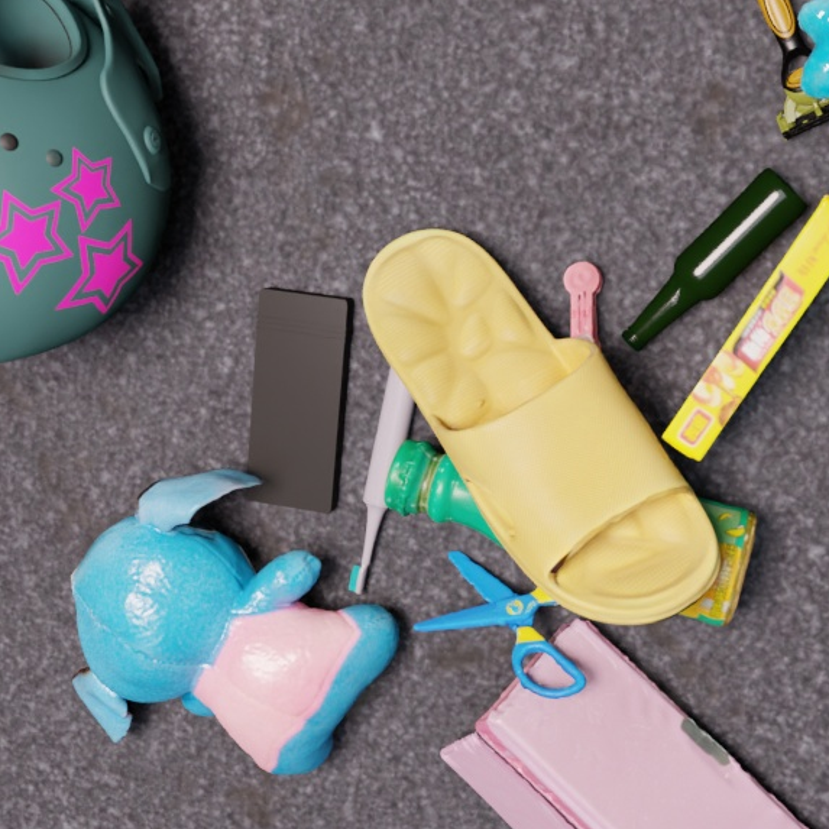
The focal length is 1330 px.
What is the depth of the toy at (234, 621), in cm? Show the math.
Opposite edges: (76, 621), (397, 623)
Real size ≈ 19.6 cm
Size in the image = √((397 − 76)² + (623 − 621)²) = 321 px
Distance from the camera = focal length × real size / size in the image = 1330 × 19.6 / 321 = 81.2 cm
